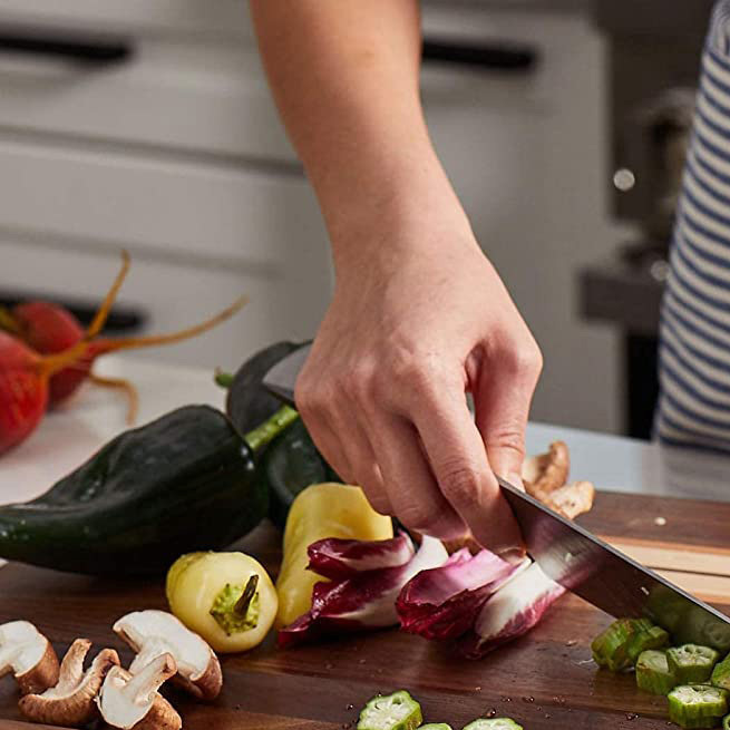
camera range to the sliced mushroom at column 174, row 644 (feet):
3.8
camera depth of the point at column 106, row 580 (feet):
4.3
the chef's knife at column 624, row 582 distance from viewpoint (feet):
3.9
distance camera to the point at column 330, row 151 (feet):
4.4
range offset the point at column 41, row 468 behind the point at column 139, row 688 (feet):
1.2
